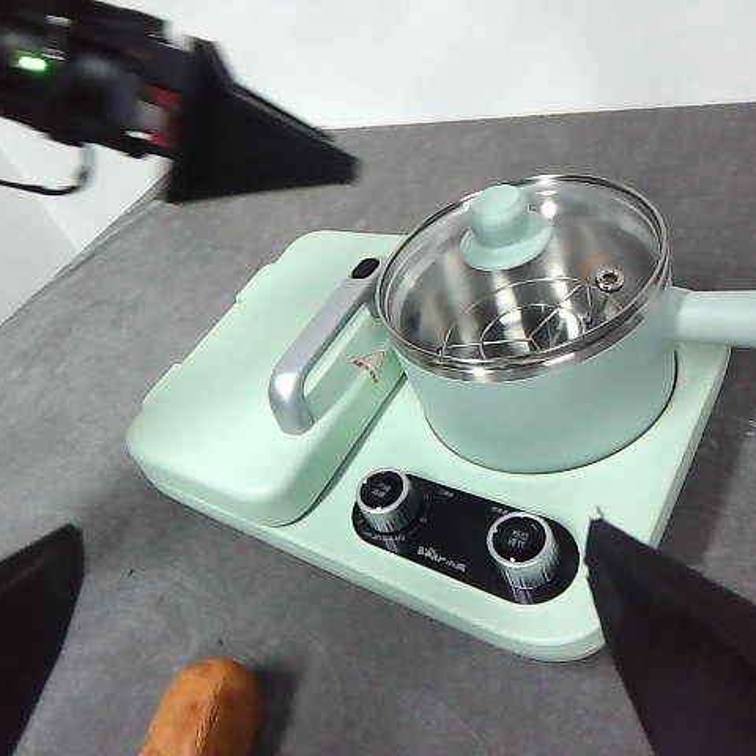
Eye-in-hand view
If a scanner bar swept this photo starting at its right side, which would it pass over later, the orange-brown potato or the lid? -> the orange-brown potato
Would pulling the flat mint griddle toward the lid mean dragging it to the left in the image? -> no
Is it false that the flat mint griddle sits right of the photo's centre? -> yes
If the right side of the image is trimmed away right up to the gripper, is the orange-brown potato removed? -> no
